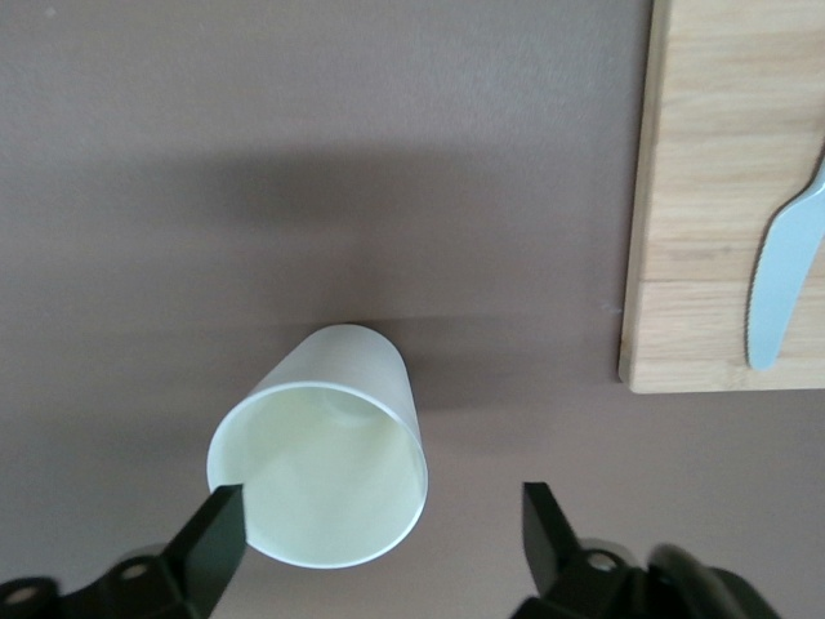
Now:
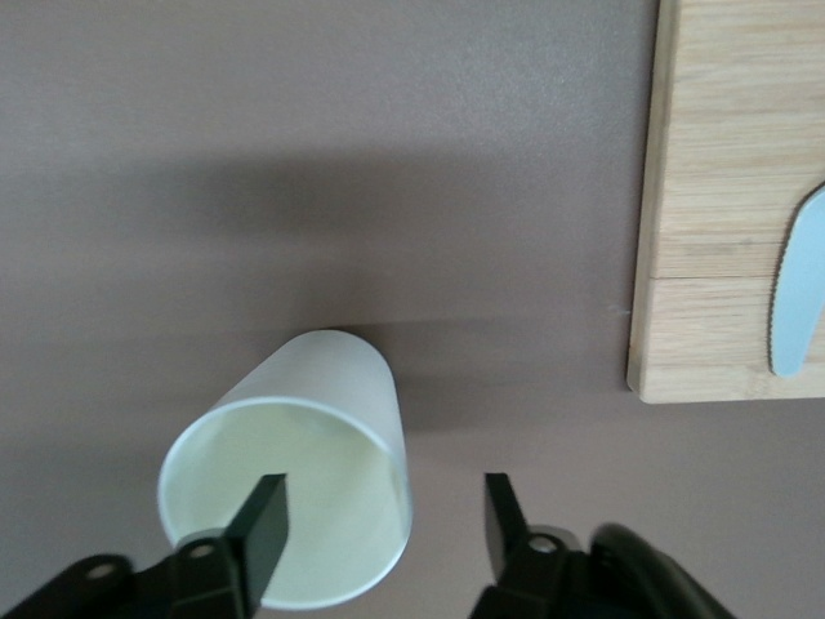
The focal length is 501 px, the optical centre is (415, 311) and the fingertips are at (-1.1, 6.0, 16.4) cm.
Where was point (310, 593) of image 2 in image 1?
[334, 557]
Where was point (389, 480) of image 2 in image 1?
[408, 457]
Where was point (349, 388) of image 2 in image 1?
[371, 377]
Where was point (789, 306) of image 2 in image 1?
[764, 306]
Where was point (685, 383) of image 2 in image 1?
[670, 375]
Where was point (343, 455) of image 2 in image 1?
[363, 437]
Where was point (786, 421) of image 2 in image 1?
[763, 410]
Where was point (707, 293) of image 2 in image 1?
[690, 294]
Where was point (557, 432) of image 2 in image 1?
[556, 419]
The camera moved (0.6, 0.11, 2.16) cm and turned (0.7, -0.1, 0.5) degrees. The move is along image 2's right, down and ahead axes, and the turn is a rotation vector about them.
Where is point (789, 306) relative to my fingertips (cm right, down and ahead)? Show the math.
Match in image 1: (764, 306)
Lens distortion: small
Without the rotation = (764, 306) rotated by (-0.7, 0.1, -0.5) degrees = (765, 309)
Parallax in x = 765 - 789 = -24 px
Pixels from centre = 765 - 415 = 350 px
Depth = (focal length * move right - pixels from centre * move ahead) / parallax = (501 * 0.6 - 350 * 2.16) / (-24) = (300.6 - 756) / (-24) = -455.4 / (-24) = 19.0 cm
Right of the camera ≈ 14.4 cm
Down from the camera ≈ -0.2 cm
Offset = (right, down, depth) - fingertips = (14.4, -0.2, 19.0) - (-1.1, 6.0, 16.4) = (15.5, -6.2, 2.6) cm
If I closed now, would that point be between the fingertips? no
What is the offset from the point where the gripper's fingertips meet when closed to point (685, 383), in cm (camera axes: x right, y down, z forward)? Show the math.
Match in image 1: (670, 375)
Lens distortion: small
Without the rotation = (670, 375) rotated by (-0.7, 0.1, -0.5) degrees = (672, 379)
Parallax in x = 672 - 685 = -13 px
Pixels from centre = 672 - 415 = 257 px
Depth = (focal length * move right - pixels from centre * move ahead) / parallax = (501 * 0.6 - 257 * 2.16) / (-13) = (300.6 - 555.12) / (-13) = -254.52 / (-13) = 19.6 cm
Right of the camera = (x - centre x) * depth / focal length = (685 - 415) * 19.6 / 501 = 10.6 cm
Down from the camera = (y - centre y) * depth / focal length = (383 - 311) * 19.6 / 501 = 2.8 cm
Offset = (right, down, depth) - fingertips = (10.6, 2.8, 19.6) - (-1.1, 6.0, 16.4) = (11.7, -3.2, 3.2) cm
If I closed now, would that point be between the fingertips? no
